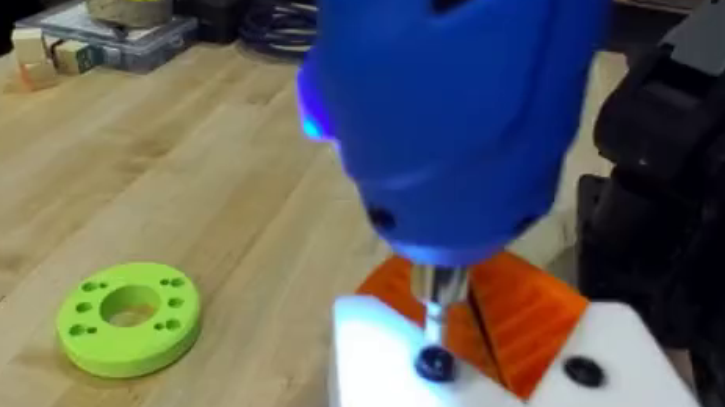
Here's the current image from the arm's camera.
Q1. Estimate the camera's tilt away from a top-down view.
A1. 55°

